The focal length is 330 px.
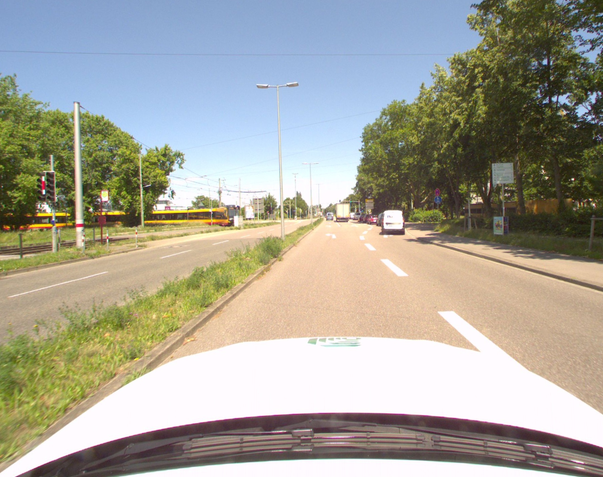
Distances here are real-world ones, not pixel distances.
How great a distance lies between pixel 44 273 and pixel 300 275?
892 cm

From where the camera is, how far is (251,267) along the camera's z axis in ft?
29.4

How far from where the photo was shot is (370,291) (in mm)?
6606

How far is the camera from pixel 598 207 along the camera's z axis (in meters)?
14.7

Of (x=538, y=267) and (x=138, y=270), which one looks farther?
(x=138, y=270)

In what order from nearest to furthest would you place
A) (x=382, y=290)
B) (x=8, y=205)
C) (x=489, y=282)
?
(x=382, y=290), (x=489, y=282), (x=8, y=205)

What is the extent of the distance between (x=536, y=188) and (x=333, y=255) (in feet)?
185

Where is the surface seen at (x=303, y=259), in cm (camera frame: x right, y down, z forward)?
(11, 70, 1155)

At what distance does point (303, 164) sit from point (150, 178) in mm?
22163

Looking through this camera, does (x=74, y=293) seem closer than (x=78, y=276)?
Yes

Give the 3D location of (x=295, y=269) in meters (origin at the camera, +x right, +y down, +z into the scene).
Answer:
(-0.12, 0.86, 9.70)

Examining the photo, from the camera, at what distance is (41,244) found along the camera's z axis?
2393 centimetres

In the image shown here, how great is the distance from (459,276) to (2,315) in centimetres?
912

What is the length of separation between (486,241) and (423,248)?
360 cm

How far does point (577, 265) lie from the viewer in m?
8.08

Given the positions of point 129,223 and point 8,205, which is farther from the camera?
point 129,223

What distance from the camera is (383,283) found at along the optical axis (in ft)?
24.2

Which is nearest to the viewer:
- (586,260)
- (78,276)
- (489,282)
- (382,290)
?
(382,290)

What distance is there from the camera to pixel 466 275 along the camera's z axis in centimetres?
794

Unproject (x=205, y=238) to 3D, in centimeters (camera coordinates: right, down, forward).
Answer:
(-771, -8, 2797)

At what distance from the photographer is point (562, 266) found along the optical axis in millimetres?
8083

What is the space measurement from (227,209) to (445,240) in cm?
4215

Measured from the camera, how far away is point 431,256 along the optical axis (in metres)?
11.8
